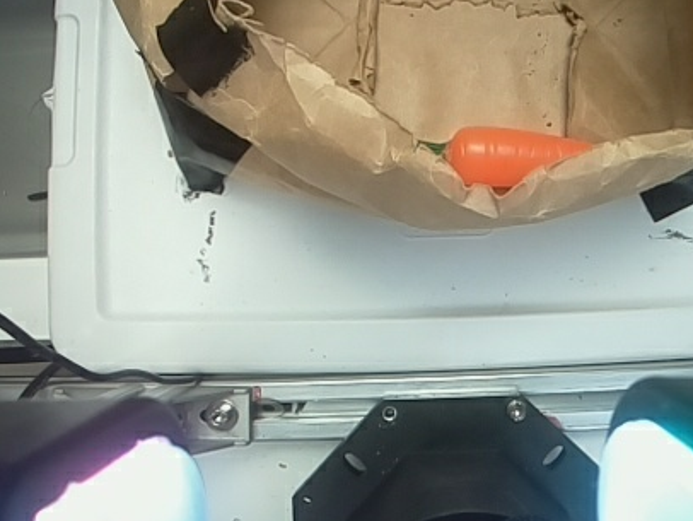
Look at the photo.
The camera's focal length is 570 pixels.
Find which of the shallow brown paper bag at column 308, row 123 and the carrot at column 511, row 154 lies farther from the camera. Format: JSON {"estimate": "carrot"}
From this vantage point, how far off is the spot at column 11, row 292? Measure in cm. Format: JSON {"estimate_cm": 30.4}
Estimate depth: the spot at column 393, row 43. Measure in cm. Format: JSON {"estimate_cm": 28.3}
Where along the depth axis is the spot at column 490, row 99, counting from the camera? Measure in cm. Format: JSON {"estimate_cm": 28.1}
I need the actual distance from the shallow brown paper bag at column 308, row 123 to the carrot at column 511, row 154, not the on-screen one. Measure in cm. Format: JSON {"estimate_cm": 12.5}
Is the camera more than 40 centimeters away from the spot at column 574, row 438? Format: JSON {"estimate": false}
